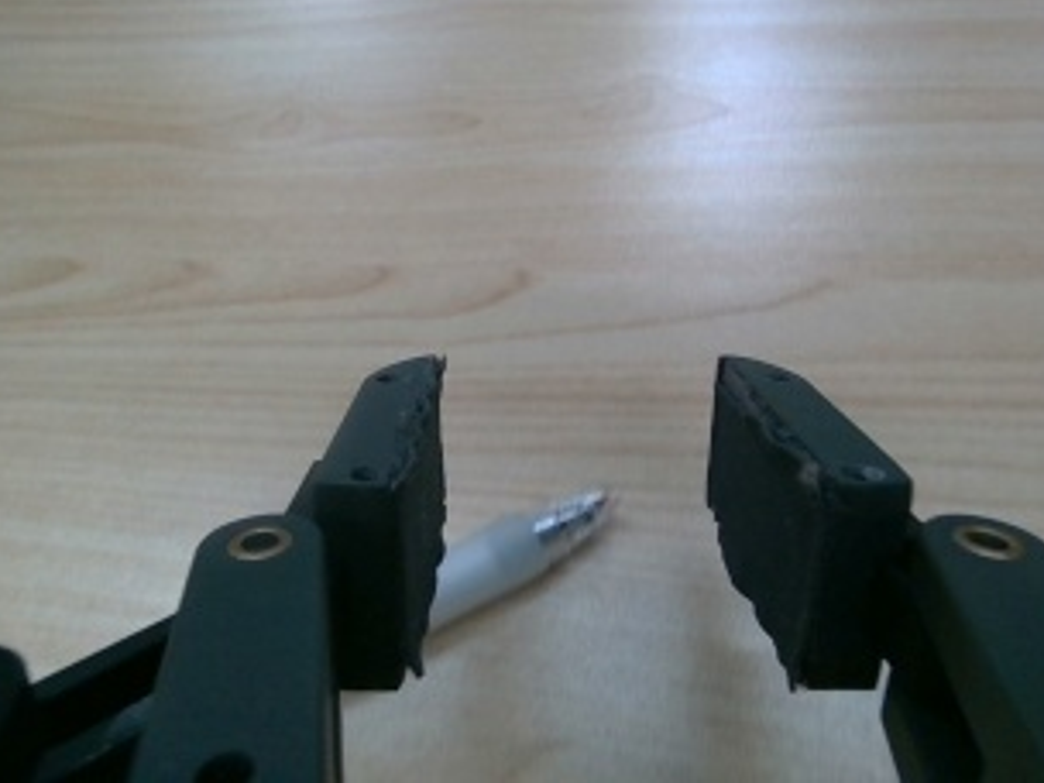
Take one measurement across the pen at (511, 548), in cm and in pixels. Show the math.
Physical span ≈ 1.1 cm
Endpoints: (498, 524), (529, 581)
Apparent span = √((529 - 498)² + (581 - 524)²) = 65 px
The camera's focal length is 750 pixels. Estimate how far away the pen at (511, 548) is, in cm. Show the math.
Distance from the camera = focal length × physical span / apparent span = 750 × 1.1 / 65 = 12.7 cm
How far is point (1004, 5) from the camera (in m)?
0.212
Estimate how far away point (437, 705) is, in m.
0.119
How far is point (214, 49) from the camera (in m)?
0.247
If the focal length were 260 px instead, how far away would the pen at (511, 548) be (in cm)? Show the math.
Distance from the camera = focal length × physical span / apparent span = 260 × 1.1 / 65 = 4.4 cm
